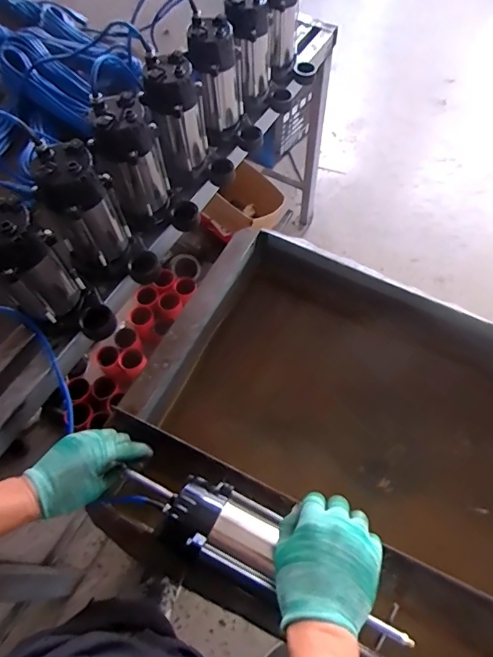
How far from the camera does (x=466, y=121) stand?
6.825ft

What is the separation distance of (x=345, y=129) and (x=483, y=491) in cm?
165.8

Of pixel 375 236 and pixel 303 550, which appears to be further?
pixel 375 236

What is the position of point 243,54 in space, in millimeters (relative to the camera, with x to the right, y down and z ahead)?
(-5, -561, 883)

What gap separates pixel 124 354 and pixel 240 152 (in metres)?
0.776

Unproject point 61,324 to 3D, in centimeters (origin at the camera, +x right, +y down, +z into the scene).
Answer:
(-29.9, -1.0, 75.9)

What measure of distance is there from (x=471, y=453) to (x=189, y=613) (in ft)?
2.885

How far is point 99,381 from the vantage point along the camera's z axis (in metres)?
1.457

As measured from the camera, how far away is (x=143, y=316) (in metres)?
1.568

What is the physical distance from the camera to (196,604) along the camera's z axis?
4.202 ft

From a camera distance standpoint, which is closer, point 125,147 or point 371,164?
point 125,147

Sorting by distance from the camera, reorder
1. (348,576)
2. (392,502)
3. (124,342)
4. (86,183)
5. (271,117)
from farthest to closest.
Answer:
(124,342) → (271,117) → (392,502) → (86,183) → (348,576)

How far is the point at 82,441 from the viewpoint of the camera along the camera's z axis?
2.006 ft

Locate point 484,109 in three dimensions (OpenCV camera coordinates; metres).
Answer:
(1.205, -1.109, 2.109)

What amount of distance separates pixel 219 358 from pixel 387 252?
1141 mm

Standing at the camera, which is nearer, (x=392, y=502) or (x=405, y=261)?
(x=392, y=502)

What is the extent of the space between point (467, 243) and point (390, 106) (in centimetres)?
80.9

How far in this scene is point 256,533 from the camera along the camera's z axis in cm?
57.4

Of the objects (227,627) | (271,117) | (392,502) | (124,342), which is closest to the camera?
(392,502)

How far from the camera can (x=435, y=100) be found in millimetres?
2144

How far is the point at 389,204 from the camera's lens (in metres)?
1.923

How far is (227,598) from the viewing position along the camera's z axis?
0.608 metres

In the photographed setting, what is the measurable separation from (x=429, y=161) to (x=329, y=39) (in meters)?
1.027
